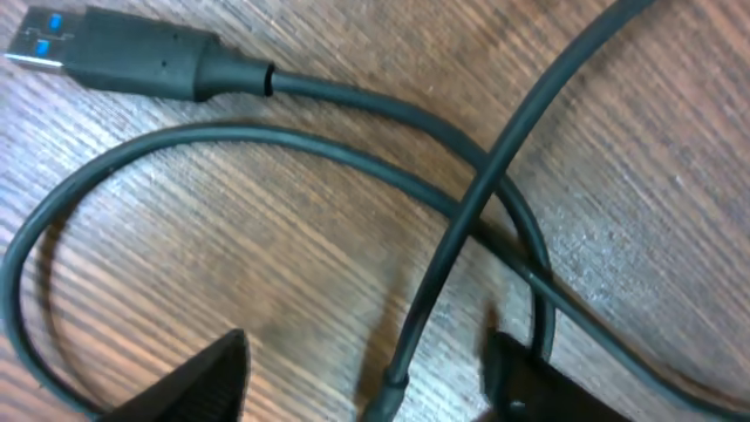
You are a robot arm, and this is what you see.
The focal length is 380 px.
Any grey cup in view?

no

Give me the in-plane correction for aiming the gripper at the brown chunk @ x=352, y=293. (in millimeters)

This photo doesn't show any brown chunk.

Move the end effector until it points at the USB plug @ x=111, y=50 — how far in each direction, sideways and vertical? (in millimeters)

Move 51 mm left and 69 mm up.

